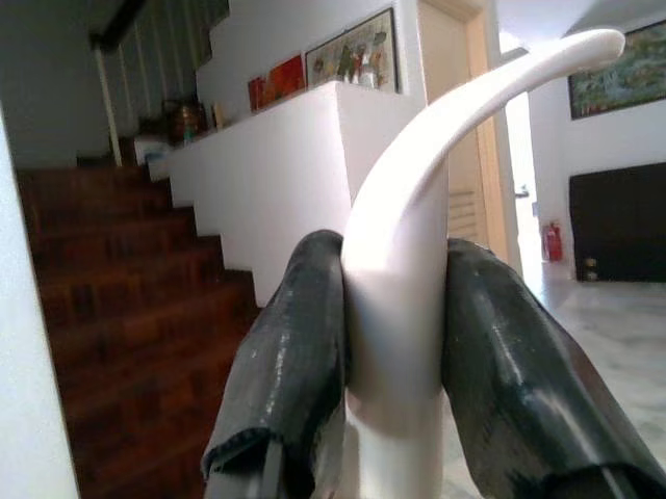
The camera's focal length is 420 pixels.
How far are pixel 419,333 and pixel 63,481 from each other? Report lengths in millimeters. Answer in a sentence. The segment joining pixel 419,333 and pixel 63,481 has a length of 920 mm.
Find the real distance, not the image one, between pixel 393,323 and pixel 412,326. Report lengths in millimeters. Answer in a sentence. The Euclidean distance from pixel 393,323 to pixel 412,326 measures 4 mm.
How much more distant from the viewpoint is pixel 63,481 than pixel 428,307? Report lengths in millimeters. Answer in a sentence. Pixel 63,481 is farther from the camera than pixel 428,307 by 668 mm.
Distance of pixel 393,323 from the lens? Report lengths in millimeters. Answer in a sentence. In this image, the depth of pixel 393,323 is roughly 76 mm.
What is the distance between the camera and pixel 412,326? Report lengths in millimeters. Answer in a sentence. The distance from the camera to pixel 412,326 is 76 mm.
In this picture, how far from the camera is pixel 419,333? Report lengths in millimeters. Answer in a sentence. Pixel 419,333 lies at roughly 77 mm from the camera.
